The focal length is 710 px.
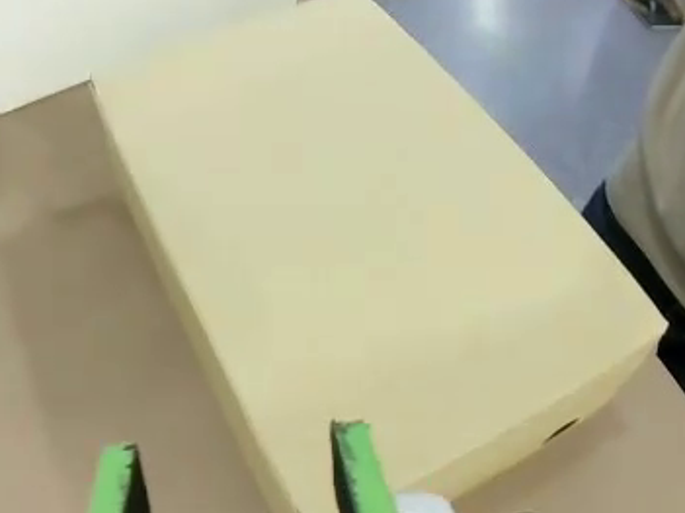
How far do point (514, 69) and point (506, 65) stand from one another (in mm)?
28

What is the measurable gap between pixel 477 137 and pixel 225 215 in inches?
6.31

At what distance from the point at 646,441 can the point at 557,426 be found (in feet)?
0.33

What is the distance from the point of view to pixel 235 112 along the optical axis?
1.422 ft

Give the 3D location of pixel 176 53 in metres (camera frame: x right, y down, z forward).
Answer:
(-0.112, -0.139, 0.463)

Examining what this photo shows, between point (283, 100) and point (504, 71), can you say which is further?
point (504, 71)

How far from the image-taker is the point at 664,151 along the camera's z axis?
1.987 feet

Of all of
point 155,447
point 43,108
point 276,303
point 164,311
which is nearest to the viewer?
point 276,303

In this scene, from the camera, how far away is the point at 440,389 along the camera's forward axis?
330mm

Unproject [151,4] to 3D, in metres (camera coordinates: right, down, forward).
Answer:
(-0.170, -0.230, 0.602)

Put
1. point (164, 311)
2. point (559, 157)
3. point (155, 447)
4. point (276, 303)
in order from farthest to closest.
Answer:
point (559, 157), point (164, 311), point (155, 447), point (276, 303)

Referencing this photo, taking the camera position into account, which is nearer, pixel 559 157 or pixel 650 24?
pixel 559 157

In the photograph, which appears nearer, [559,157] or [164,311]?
[164,311]

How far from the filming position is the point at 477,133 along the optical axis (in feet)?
1.41

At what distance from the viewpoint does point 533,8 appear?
2370 mm

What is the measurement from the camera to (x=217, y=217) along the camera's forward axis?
1.266 ft

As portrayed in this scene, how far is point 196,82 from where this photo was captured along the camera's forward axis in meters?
0.45

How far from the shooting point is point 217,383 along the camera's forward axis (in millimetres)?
393

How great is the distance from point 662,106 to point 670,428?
319 mm

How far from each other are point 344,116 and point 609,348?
21.0 cm

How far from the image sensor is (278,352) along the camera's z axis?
1.116ft

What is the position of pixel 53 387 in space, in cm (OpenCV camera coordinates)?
(-19.2, 9.1, 44.7)

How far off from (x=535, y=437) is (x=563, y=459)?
6.9 cm
